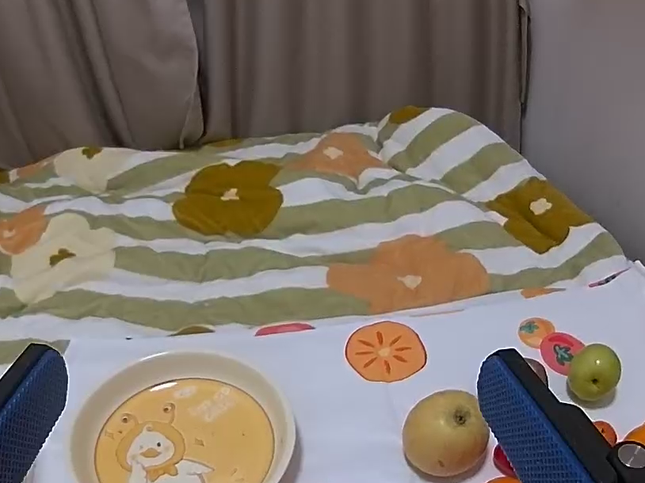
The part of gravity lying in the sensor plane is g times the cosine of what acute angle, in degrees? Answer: 34°
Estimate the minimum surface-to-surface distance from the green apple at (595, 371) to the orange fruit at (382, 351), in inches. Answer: 6 inches
